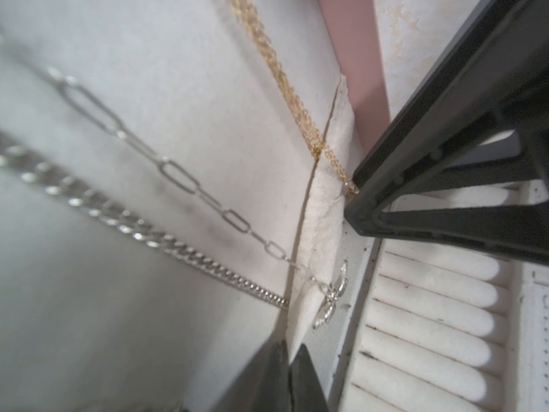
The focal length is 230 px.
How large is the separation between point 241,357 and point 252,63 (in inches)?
3.58

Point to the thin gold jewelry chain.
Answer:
(285, 88)

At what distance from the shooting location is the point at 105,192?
45 millimetres

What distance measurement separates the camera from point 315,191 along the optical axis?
4.24 inches

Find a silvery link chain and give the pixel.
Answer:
(176, 175)

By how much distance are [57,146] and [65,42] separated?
1.6 cm

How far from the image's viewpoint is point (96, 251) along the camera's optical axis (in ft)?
0.15

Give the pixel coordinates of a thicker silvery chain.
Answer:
(157,237)

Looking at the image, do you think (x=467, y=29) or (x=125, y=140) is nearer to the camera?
(x=125, y=140)

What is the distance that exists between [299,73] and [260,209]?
52mm

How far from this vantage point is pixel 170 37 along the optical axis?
1.98 inches

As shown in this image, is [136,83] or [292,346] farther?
[292,346]

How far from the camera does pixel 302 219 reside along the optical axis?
0.352 feet

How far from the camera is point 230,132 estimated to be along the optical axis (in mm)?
65

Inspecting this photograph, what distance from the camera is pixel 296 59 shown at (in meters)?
0.09

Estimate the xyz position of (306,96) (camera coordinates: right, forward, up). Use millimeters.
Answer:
(13, 98, 42)

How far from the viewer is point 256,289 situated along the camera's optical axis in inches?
3.25

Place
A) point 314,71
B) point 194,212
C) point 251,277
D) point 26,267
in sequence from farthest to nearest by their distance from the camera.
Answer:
point 314,71
point 251,277
point 194,212
point 26,267

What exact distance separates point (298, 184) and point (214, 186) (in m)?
0.05

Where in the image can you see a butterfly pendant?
(330, 302)

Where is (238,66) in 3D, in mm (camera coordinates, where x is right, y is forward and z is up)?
(-10, 65, 35)
